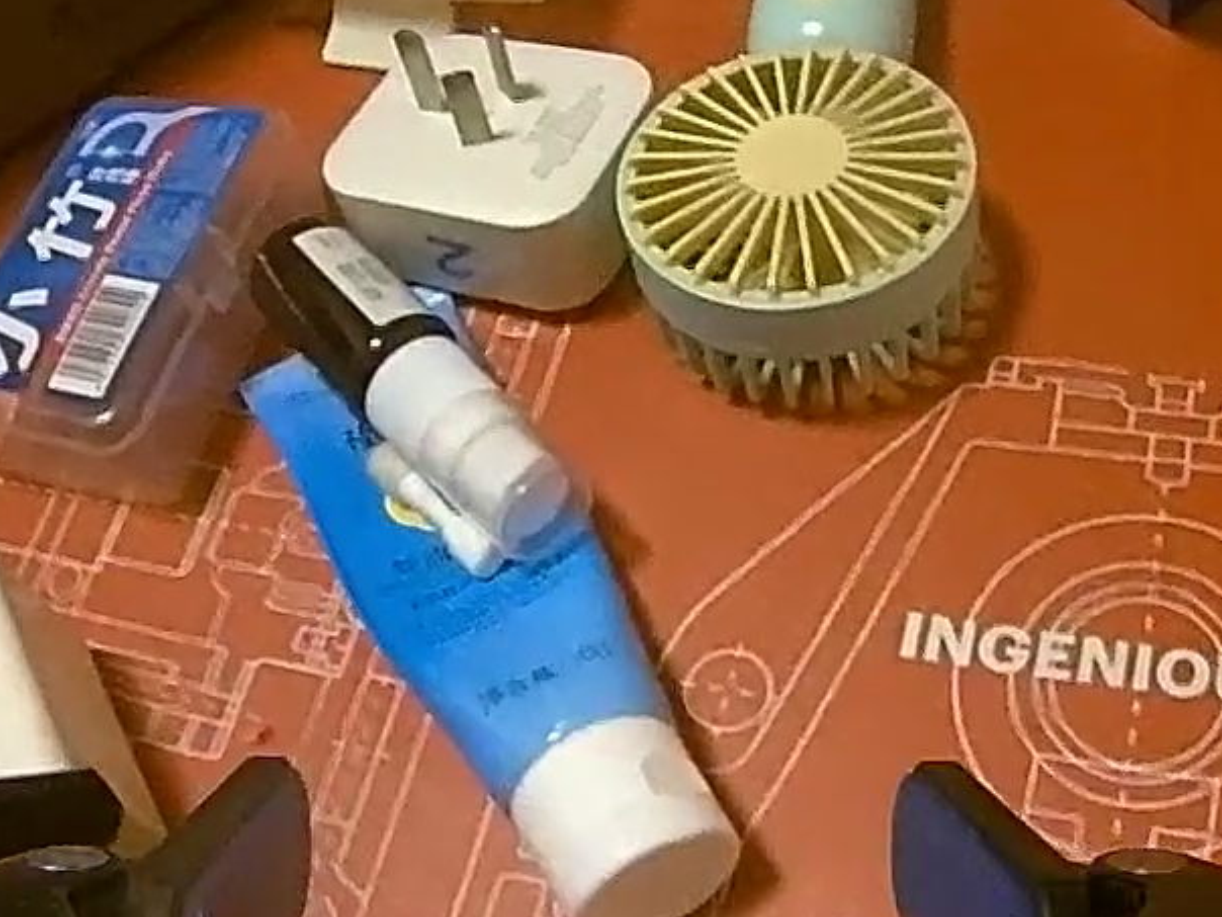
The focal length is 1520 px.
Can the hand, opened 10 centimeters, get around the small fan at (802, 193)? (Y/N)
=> Y
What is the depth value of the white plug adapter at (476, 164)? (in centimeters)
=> 28.1
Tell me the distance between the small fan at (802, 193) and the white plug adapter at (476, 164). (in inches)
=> 2.6
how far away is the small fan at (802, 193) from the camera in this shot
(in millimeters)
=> 250
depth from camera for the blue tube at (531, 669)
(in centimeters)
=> 22.8
